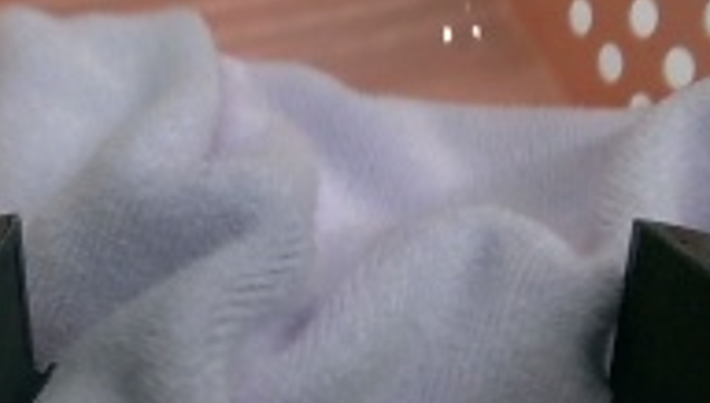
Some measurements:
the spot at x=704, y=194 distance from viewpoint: 13 cm.
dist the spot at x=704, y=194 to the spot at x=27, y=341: 10 cm.
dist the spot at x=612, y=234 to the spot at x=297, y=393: 5 cm.
